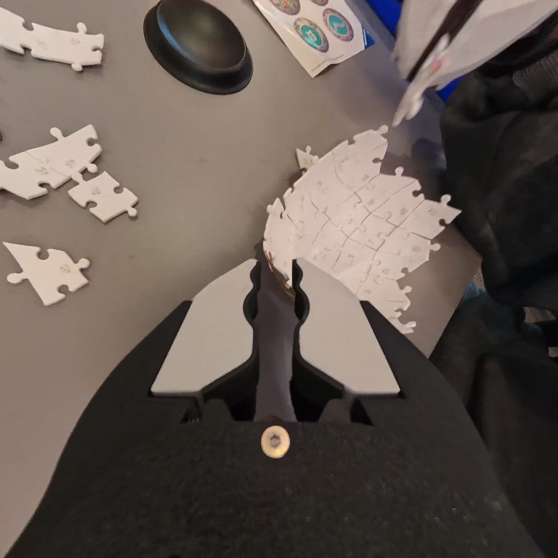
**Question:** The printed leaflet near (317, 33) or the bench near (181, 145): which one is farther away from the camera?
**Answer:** the printed leaflet

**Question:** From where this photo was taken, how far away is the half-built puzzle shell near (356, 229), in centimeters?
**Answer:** about 18.9 centimeters

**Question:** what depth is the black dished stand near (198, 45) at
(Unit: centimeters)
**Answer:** about 19.2 centimeters

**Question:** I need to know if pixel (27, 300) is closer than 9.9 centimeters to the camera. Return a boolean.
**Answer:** false

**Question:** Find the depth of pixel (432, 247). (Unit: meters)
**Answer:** about 0.186 meters

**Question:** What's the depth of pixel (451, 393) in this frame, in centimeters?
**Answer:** about 6.2 centimeters

